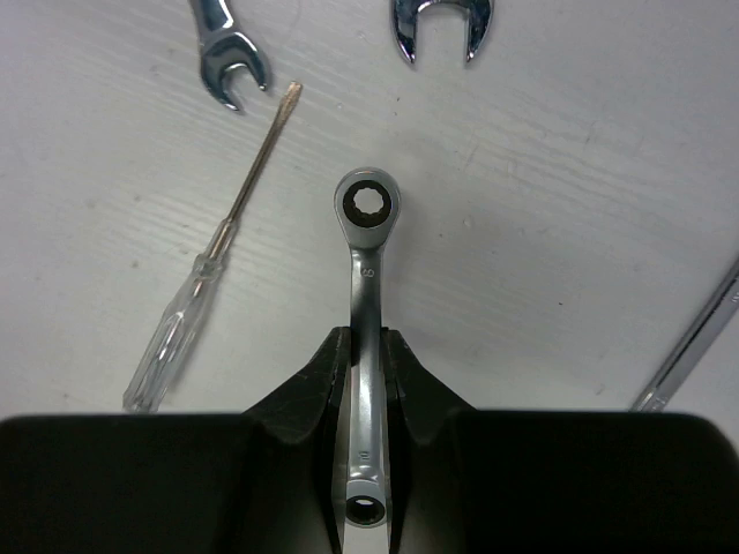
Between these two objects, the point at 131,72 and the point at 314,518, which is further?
the point at 131,72

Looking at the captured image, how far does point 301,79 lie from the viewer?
13.9 cm

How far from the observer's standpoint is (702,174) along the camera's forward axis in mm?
143

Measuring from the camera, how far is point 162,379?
183 millimetres

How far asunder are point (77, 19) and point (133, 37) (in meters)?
0.017

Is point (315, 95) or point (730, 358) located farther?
point (730, 358)

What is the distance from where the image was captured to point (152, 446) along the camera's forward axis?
0.032 metres

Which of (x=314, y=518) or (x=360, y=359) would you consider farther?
(x=360, y=359)

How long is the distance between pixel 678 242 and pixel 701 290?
0.069ft

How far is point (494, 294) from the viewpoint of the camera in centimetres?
16.2

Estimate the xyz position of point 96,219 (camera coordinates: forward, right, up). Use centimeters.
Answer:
(15.9, -9.5, 2.0)

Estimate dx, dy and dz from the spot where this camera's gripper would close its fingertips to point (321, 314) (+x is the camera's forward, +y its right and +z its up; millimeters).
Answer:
(20, -16, 6)

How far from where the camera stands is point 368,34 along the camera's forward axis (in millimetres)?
134

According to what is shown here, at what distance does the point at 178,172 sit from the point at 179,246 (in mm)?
26

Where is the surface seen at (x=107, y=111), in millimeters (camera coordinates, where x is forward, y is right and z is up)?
(145, -83, 53)

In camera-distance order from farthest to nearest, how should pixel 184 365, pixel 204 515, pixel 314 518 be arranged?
pixel 184 365
pixel 314 518
pixel 204 515

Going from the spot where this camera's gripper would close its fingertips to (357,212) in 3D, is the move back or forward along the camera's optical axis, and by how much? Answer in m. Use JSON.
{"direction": "back", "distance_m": 0.020}

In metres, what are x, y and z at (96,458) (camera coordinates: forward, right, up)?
(0.032, -0.019, -0.013)

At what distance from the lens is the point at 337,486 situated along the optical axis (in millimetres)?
99

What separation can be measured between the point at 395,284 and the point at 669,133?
99 mm

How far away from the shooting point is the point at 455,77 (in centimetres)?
13.7

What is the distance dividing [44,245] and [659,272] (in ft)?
0.720

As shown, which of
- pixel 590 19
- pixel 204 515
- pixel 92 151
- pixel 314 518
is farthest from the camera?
pixel 92 151

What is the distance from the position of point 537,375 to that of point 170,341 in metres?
0.142

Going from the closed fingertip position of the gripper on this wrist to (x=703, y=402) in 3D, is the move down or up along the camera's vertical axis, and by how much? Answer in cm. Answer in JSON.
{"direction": "down", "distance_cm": 2.9}

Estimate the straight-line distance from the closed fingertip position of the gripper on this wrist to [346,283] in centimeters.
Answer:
2.4

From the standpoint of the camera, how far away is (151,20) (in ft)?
0.442
